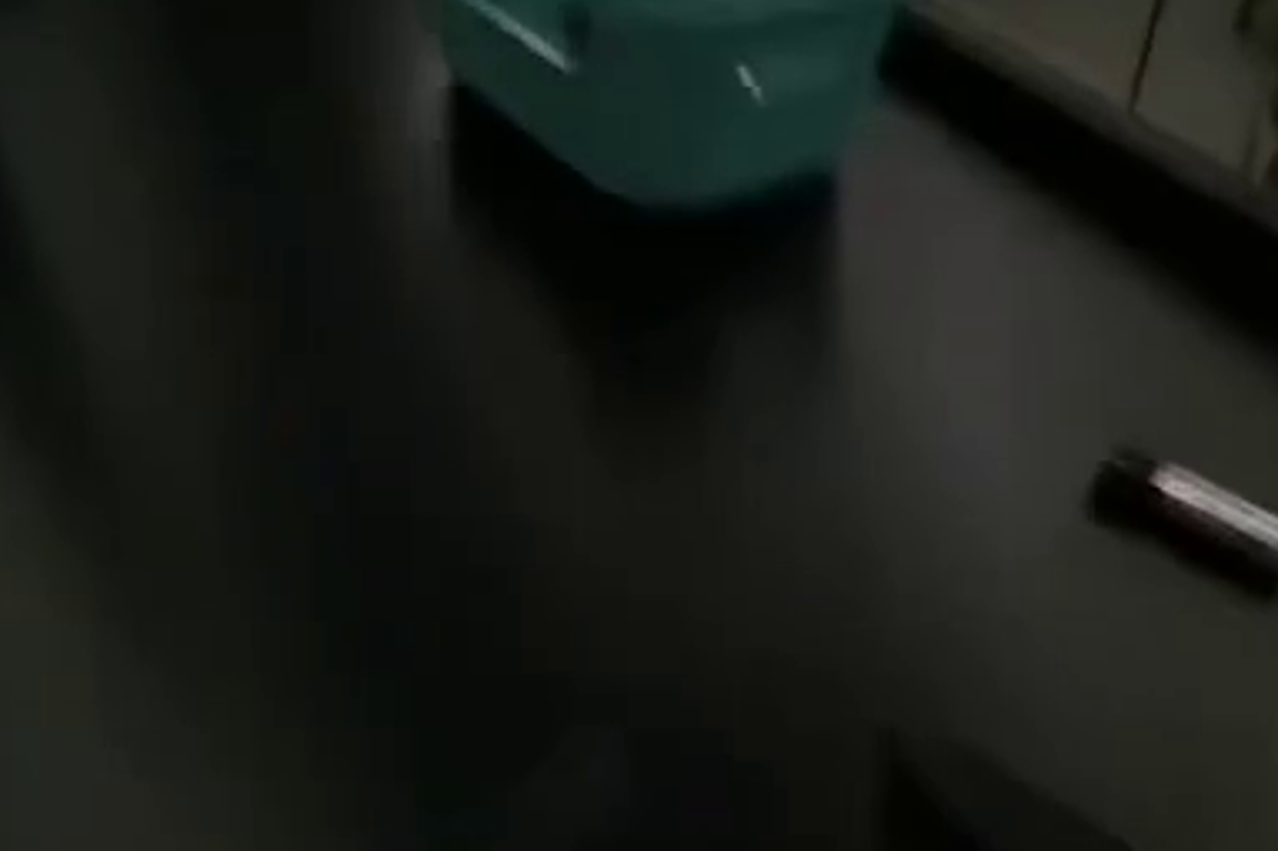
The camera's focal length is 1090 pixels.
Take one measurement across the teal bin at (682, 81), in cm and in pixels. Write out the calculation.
Actual span ~ 11.3 cm
Edge pixels: (482, 93), (869, 93)
Span in pixels = 869 - 482 = 387 px
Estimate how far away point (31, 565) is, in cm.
21.0
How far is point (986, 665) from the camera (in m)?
0.203
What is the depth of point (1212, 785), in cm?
18.7
